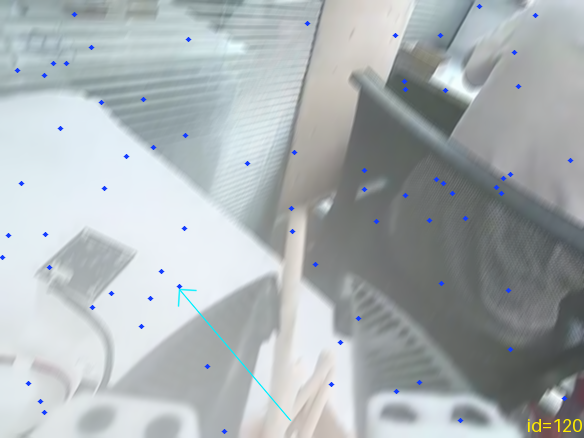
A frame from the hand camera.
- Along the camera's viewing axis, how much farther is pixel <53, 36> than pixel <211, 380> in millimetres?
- 553mm
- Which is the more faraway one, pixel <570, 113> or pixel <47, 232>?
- Pixel <570, 113>
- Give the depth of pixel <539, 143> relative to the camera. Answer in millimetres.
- 580mm
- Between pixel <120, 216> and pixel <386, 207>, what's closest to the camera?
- Pixel <120, 216>
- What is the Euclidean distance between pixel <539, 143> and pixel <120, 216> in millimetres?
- 558mm
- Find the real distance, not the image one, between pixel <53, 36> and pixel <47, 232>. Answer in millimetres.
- 398mm
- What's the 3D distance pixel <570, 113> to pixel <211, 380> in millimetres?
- 631mm
